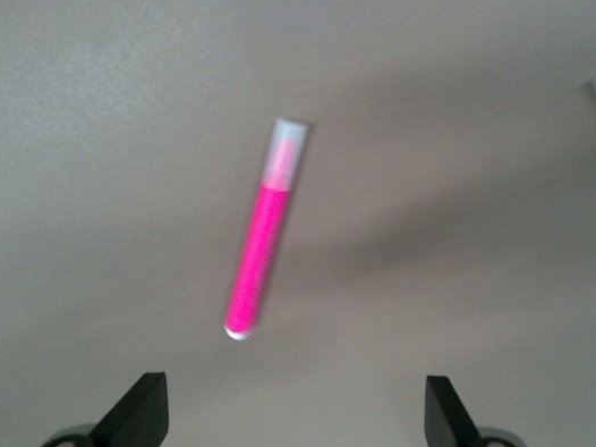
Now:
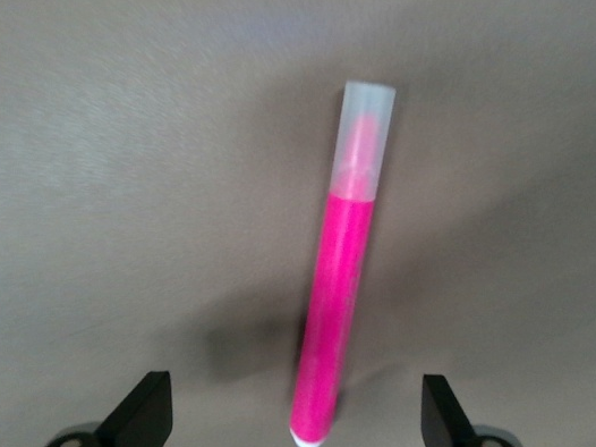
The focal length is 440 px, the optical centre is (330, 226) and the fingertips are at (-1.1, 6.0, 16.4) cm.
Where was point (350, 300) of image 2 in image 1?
[270, 248]
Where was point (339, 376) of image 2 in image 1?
[259, 292]
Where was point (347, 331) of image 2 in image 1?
[265, 267]
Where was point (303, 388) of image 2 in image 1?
[236, 291]
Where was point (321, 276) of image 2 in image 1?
[252, 232]
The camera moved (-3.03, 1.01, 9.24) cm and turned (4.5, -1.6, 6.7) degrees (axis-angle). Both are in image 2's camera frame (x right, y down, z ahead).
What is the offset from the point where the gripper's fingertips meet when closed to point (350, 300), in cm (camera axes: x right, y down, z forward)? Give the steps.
Match in image 1: (270, 248)
Lens distortion: small
With the camera's turn undone = (270, 248) rotated by (-4.5, 1.6, -6.7) degrees = (287, 289)
Parallax in x = 287 - 350 = -63 px
Pixels from centre = 287 - 330 = -43 px
Depth = (focal length × move right - pixels from centre × move ahead) / parallax = (440 × (-3.03) - (-43) × 9.24) / (-63) = (-1333.2 - (-397.32)) / (-63) = -935.88 / (-63) = 14.9 cm
Right of the camera = (x - centre x) × depth / focal length = (350 - 330) × 14.9 / 440 = 0.7 cm
Down from the camera = (y - centre y) × depth / focal length = (300 - 226) × 14.9 / 440 = 2.5 cm
Offset = (right, down, depth) - fingertips = (0.7, 2.5, 14.9) - (-1.1, 6.0, 16.4) = (1.8, -3.5, -1.5) cm
Is that point where the fingertips would close? no
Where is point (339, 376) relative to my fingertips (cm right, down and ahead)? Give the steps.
Match in image 1: (259, 292)
Lens distortion: small
With the camera's turn undone = (259, 292) rotated by (-4.5, 1.6, -6.7) degrees = (281, 335)
Parallax in x = 281 - 339 = -58 px
Pixels from centre = 281 - 330 = -49 px
Depth = (focal length × move right - pixels from centre × move ahead) / parallax = (440 × (-3.03) - (-49) × 9.24) / (-58) = (-1333.2 - (-452.76)) / (-58) = -880.44 / (-58) = 15.2 cm
Right of the camera = (x - centre x) × depth / focal length = (339 - 330) × 15.2 / 440 = 0.3 cm
Down from the camera = (y - centre y) × depth / focal length = (376 - 226) × 15.2 / 440 = 5.2 cm
Offset = (right, down, depth) - fingertips = (0.3, 5.2, 15.2) - (-1.1, 6.0, 16.4) = (1.4, -0.8, -1.2) cm
Is that point where the fingertips would close? yes
